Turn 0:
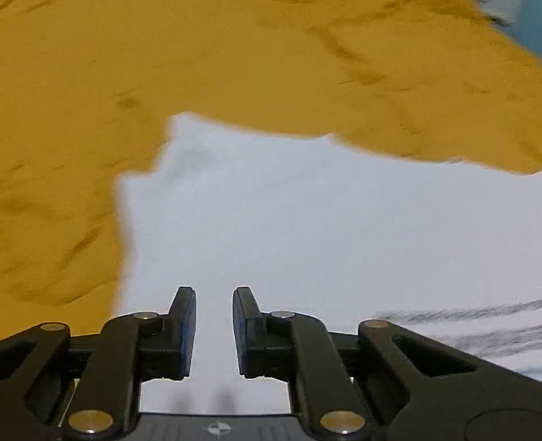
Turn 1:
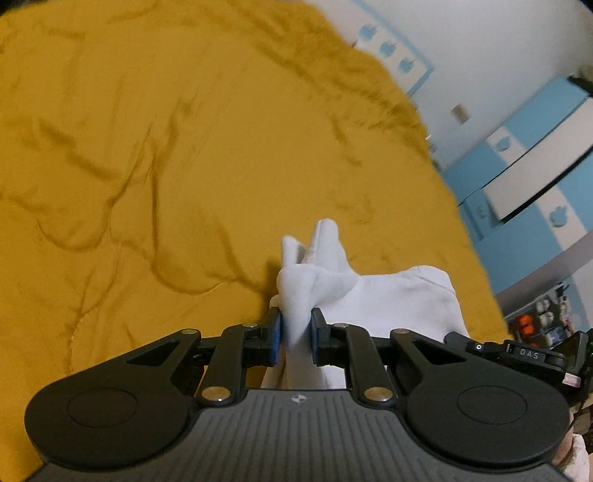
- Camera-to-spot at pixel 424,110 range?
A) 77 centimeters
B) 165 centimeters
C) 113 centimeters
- B
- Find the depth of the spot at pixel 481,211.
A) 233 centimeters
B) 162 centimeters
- B
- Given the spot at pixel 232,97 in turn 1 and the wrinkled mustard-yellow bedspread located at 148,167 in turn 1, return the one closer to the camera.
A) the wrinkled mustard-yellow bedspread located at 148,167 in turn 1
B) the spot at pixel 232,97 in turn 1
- A
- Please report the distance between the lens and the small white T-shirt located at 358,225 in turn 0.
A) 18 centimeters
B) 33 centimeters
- B
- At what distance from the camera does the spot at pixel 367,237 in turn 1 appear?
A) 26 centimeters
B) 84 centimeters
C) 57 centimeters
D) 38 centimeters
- D
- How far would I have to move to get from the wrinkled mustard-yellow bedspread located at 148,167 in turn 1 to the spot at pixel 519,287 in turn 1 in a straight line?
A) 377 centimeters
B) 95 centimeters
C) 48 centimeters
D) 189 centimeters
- D
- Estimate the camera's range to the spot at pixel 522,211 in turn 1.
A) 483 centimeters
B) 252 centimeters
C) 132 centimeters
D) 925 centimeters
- C
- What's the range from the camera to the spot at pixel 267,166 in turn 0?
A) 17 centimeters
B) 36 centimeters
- B
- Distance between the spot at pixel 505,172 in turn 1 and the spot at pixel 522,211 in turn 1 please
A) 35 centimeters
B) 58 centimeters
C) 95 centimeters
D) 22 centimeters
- A
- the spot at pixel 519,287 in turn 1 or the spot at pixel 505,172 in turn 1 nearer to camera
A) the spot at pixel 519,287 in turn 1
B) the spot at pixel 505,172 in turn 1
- A
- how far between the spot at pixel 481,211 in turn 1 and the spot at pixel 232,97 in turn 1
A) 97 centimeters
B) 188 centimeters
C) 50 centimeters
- B
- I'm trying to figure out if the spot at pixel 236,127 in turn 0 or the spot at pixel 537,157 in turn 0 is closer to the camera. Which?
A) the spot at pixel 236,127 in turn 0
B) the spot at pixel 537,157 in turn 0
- A
